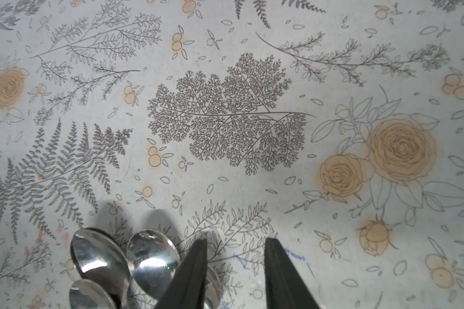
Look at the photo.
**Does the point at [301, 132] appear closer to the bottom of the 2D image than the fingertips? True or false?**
False.

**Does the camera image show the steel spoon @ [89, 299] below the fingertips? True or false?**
True.

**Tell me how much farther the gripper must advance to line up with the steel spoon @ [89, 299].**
0.019 m in the pointing direction.

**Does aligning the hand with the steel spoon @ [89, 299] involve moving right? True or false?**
False.

